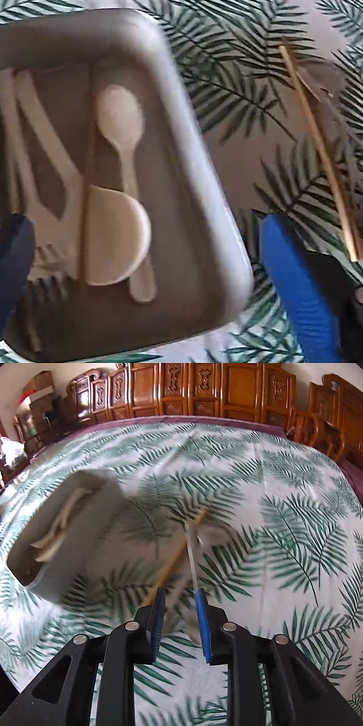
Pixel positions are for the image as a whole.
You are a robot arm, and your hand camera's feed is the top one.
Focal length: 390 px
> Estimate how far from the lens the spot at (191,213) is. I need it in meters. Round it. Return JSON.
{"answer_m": 0.25}
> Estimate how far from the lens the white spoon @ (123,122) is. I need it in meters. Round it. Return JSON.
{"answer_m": 0.25}
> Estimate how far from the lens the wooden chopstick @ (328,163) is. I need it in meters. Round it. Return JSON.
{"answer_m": 0.28}
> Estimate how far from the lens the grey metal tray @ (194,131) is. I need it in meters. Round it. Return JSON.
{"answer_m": 0.22}
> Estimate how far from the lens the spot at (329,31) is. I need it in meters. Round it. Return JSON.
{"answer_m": 0.36}
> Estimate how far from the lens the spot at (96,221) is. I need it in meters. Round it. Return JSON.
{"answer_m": 0.22}
